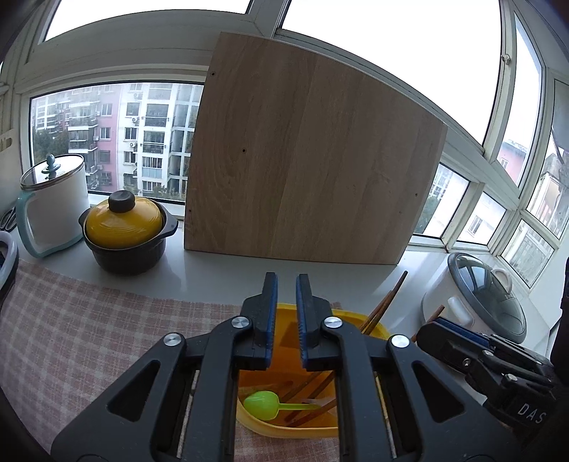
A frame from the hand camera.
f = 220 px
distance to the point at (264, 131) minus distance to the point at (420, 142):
-0.069 metres
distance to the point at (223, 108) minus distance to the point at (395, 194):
-0.147 metres
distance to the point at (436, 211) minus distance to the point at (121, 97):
0.387 metres
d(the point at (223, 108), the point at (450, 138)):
0.588 metres
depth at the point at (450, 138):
0.453 metres
